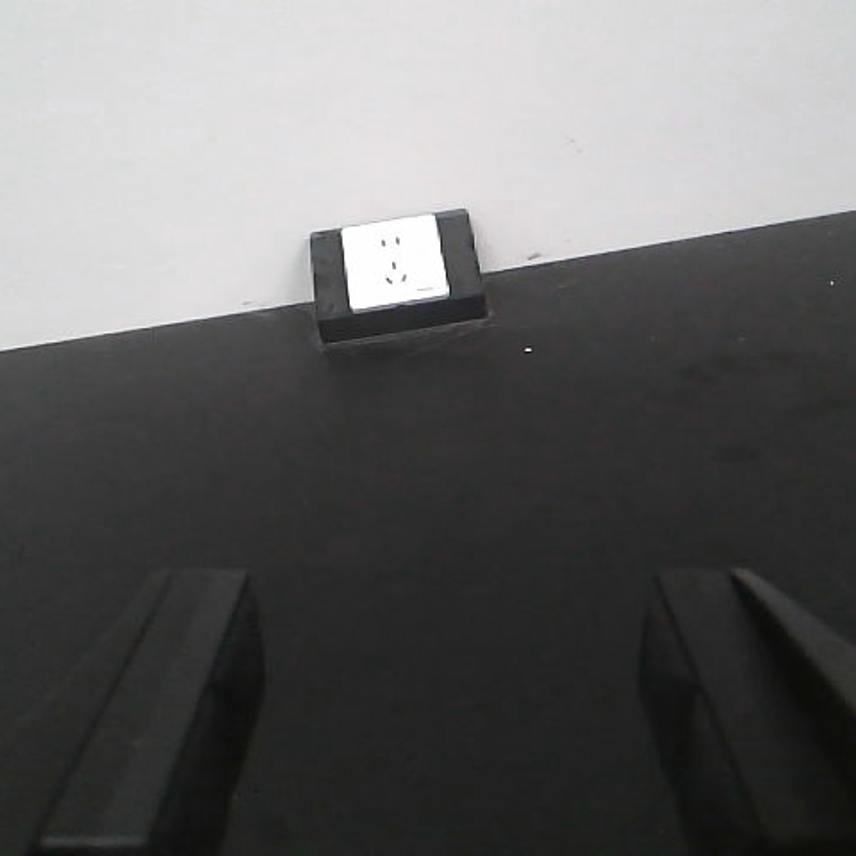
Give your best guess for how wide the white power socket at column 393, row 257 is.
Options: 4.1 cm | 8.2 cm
8.2 cm
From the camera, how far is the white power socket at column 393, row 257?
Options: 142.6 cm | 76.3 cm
76.3 cm
